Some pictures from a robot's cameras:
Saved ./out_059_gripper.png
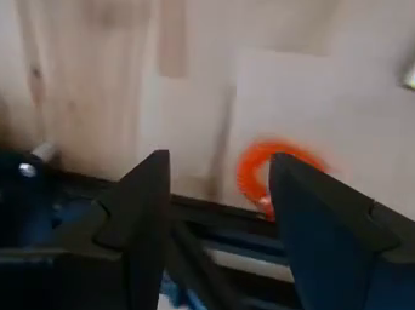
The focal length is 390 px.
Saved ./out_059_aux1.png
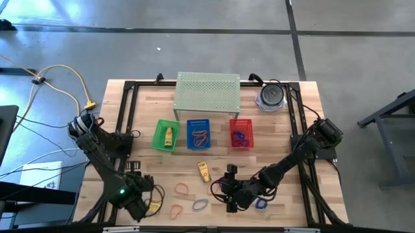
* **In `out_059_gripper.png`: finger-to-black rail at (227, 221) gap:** 15 centimetres
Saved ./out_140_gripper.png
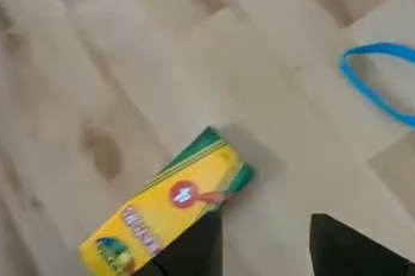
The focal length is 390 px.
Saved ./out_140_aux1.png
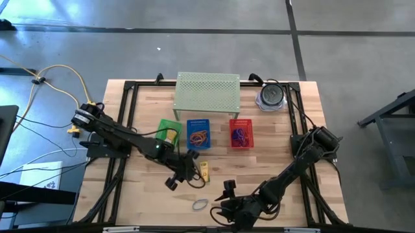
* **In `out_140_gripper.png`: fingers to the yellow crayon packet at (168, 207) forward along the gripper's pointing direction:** 8 centimetres
